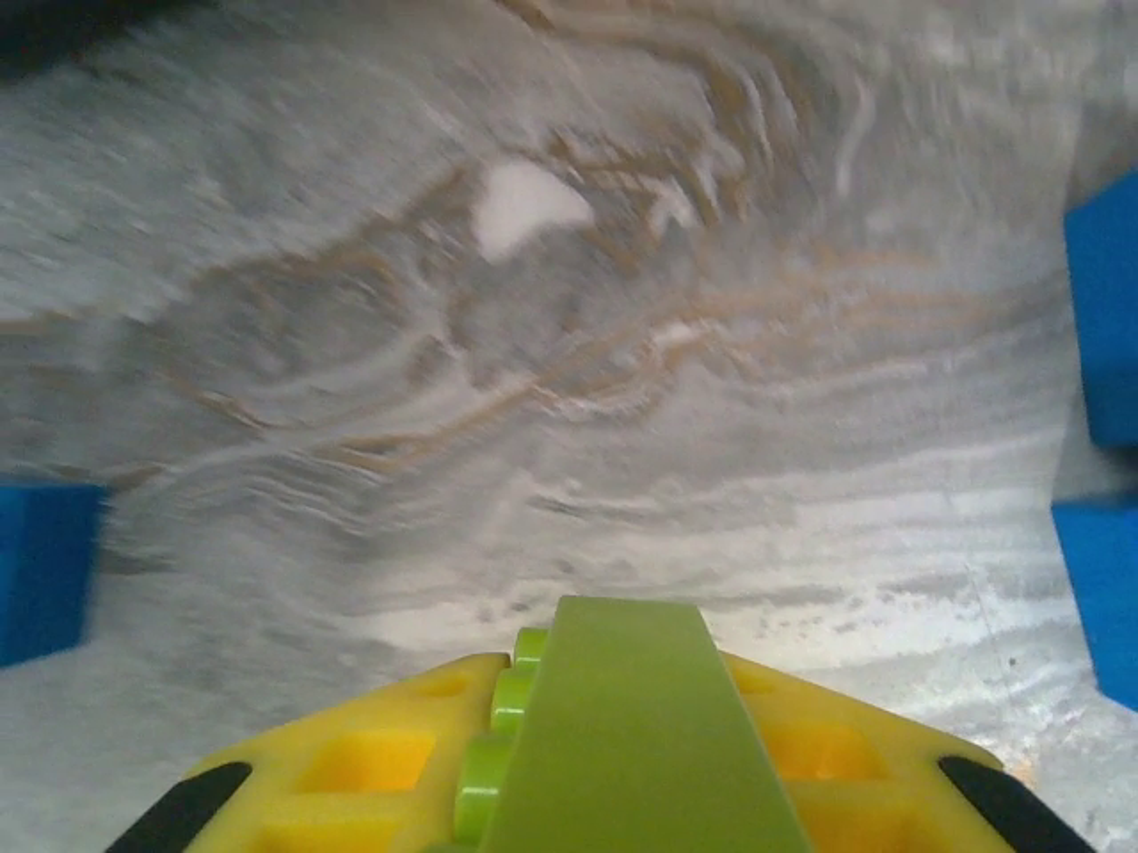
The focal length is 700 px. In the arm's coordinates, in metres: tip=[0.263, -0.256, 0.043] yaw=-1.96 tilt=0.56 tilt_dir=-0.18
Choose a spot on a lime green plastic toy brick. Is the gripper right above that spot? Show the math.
Lime green plastic toy brick: at (623, 745)
Spot straight below the gripper: (587, 689)
Offset right in the image ~ 0.007 m
Offset up in the image ~ 0.004 m
Image right, in the arm's axes = (cos(yaw), sin(yaw)) = (cos(-1.96), sin(-1.96)) = (-0.379, -0.925)
Image up, in the arm's axes = (-sin(yaw), cos(yaw)) = (0.925, -0.379)
Move = offset right * image right + offset up * image up = 0.007 * (-0.379, -0.925) + 0.004 * (0.925, -0.379) = (0.001, -0.008) m
Goal = tip + move = (0.263, -0.256) + (0.001, -0.008) = (0.264, -0.264) m
Length of the move = sqrt(0.001**2 + (-0.008)**2) = 0.008 m
Lined up (within 0.02 m)? 0.008 < 0.02, so yes
